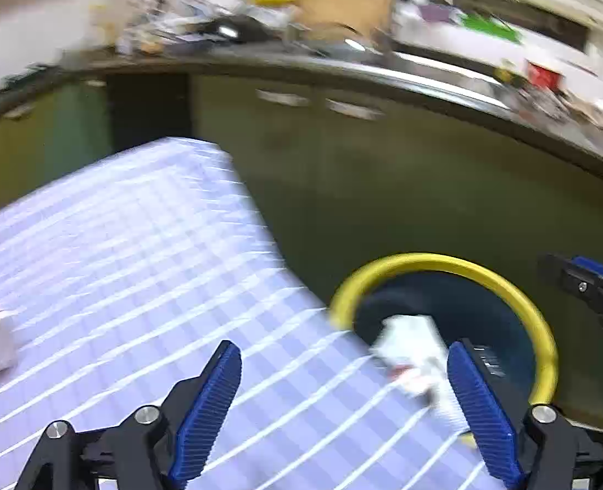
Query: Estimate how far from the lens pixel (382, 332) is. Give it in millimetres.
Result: 377 mm
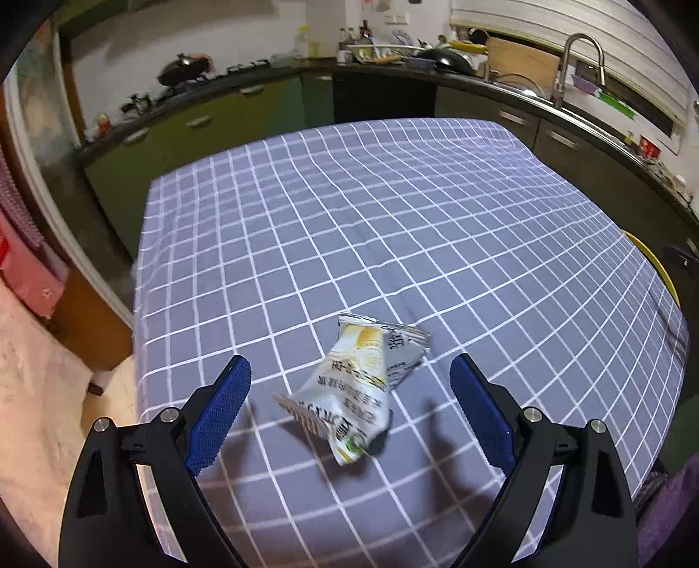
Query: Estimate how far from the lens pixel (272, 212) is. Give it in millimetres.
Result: 250 mm
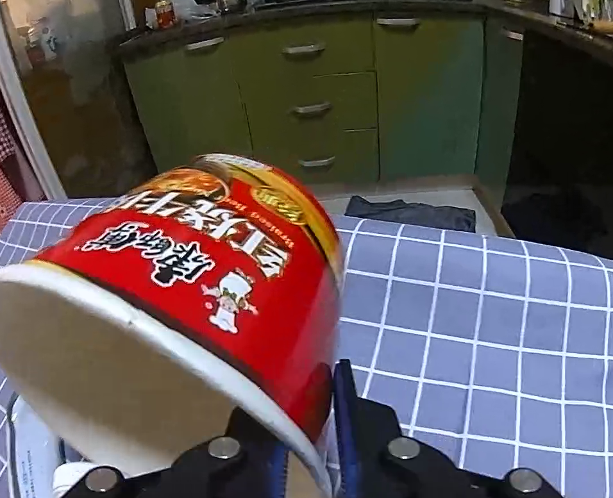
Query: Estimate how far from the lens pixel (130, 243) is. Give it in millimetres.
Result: 92 mm
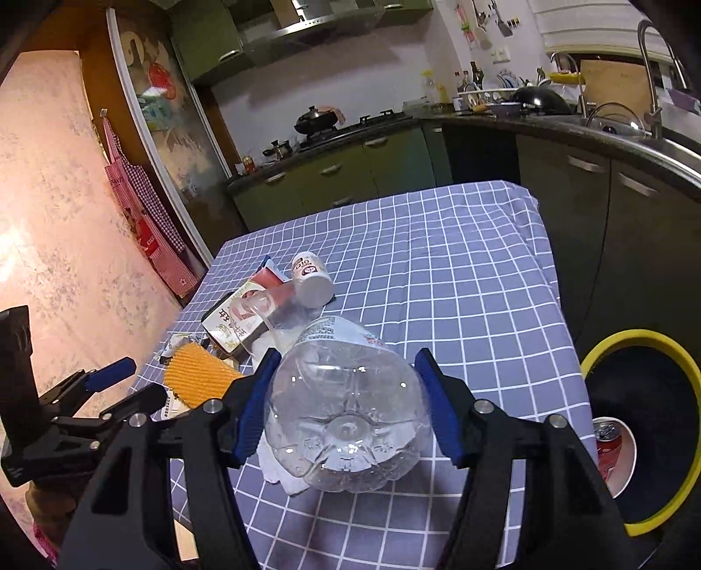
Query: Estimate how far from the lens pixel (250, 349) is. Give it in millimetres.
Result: 283 mm
